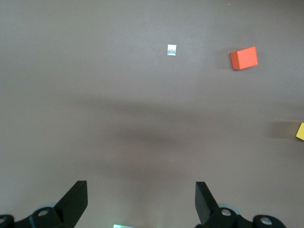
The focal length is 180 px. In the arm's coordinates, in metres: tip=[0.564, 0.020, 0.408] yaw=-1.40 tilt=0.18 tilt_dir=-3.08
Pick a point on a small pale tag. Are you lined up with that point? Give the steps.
Small pale tag: pixel (172, 50)
Spot straight below the gripper: (152, 100)
Gap right in the image ≈ 0.058 m
Gap up in the image ≈ 0.144 m
Image right, in the arm's axes = (cos(yaw), sin(yaw)) = (cos(-1.40), sin(-1.40)) = (0.170, -0.985)
Image up, in the arm's axes = (-sin(yaw), cos(yaw)) = (0.985, 0.170)
Move = gap right * image right + gap up * image up = 0.058 * (0.170, -0.985) + 0.144 * (0.985, 0.170) = (0.152, -0.033) m
New position = tip + move = (0.564, 0.020) + (0.152, -0.033) = (0.716, -0.013) m
Distance to move = sqrt(0.152^2 + (-0.033)^2) = 0.156 m
Lined up (within 0.02 m)? 0.156 >= 0.02, so no
